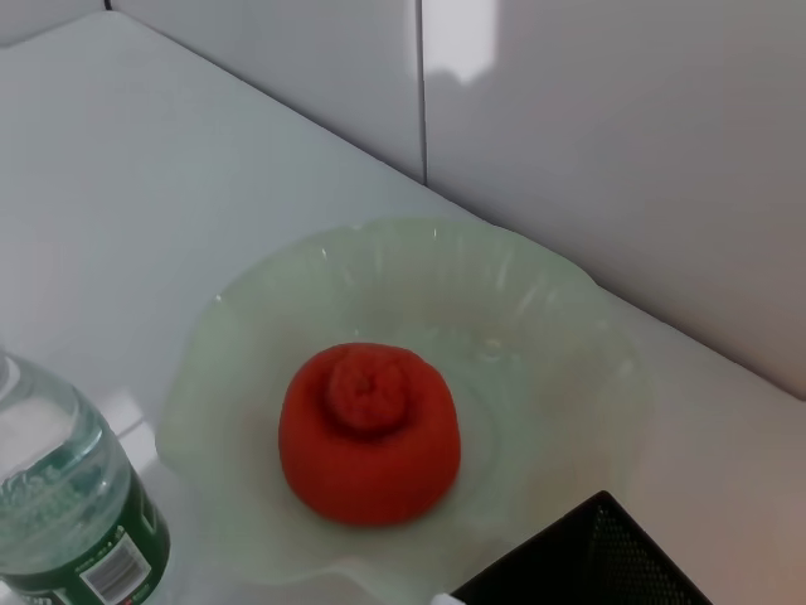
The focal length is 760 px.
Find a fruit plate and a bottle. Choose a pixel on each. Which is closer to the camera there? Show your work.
Fruit plate: pixel (549, 383), depth ≈ 38.4 cm
Bottle: pixel (85, 541), depth ≈ 26.5 cm
Depths: 26.5 < 38.4
Closer to the camera: bottle
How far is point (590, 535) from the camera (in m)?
0.255
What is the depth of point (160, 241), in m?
0.494
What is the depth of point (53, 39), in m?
0.679
